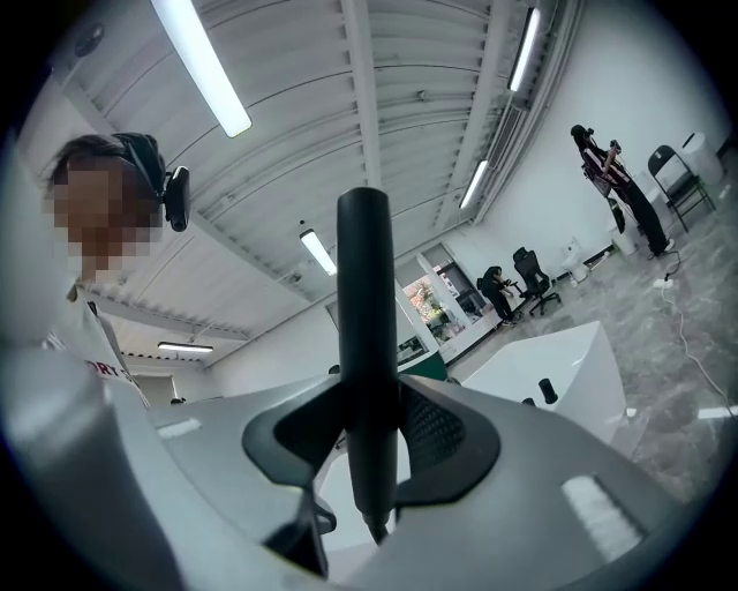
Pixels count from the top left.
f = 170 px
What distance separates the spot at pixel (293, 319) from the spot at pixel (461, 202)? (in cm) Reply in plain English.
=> ~453 cm
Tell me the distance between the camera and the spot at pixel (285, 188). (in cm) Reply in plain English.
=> Its depth is about 155 cm.
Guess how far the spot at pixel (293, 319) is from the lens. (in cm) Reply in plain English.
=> Estimated at 387 cm.
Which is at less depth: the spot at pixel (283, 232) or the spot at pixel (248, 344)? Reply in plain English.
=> That's the spot at pixel (283, 232).
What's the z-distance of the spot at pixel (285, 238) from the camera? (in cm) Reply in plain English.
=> It's 211 cm away.
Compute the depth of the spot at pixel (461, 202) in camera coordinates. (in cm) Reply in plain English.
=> It's 311 cm away.
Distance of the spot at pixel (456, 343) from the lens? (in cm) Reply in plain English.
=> The camera is 340 cm from the spot at pixel (456, 343).
